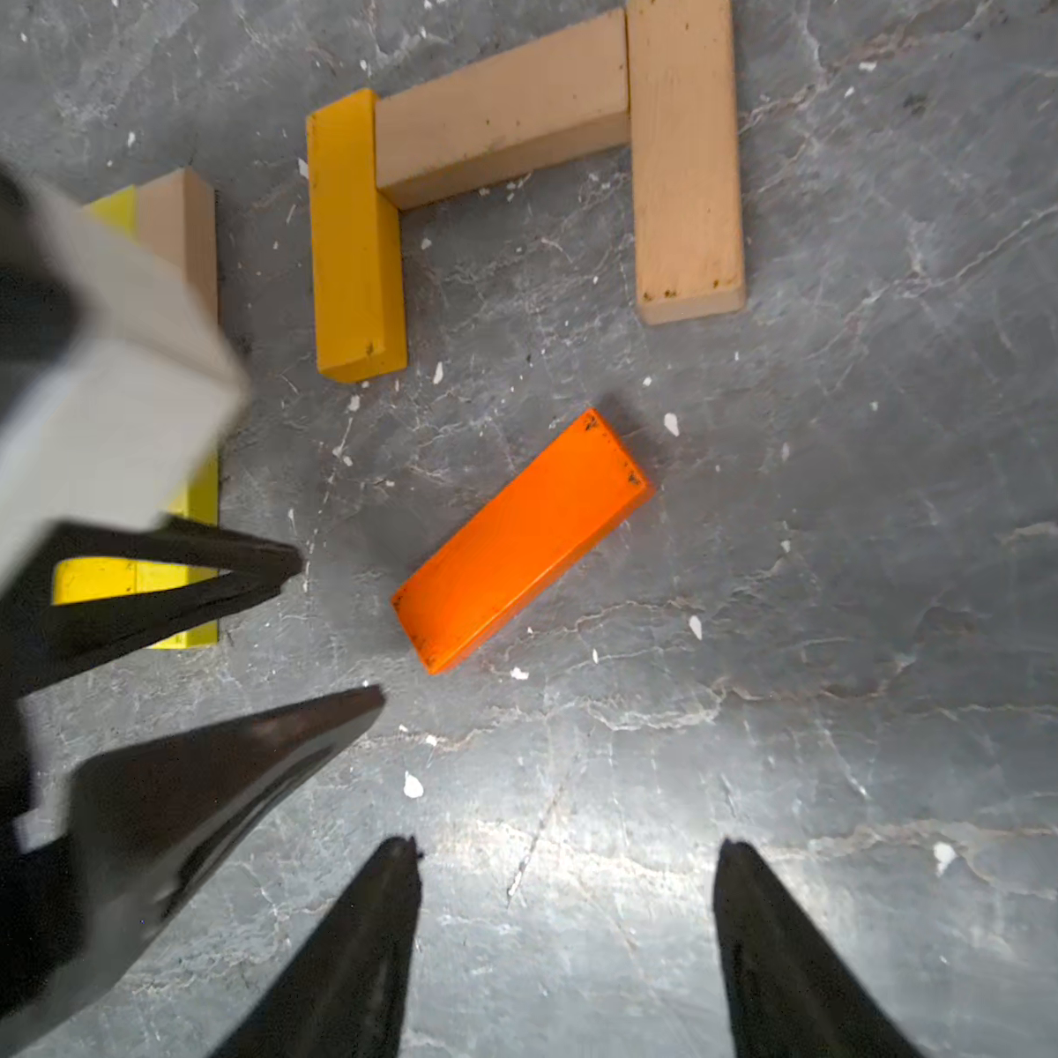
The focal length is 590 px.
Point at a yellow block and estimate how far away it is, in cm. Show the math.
Location: (355, 240)
Edge pixels: (312, 239), (399, 234)
Size in the image = √((399 - 312)² + (239 - 234)²) = 87 px
Physical size ≈ 3.2 cm
Depth = focal length × physical size / size in the image = 590 × 3.2 / 87 = 21.7 cm
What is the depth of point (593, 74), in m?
0.18
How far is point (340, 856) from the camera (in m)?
0.22
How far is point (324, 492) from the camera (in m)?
0.23
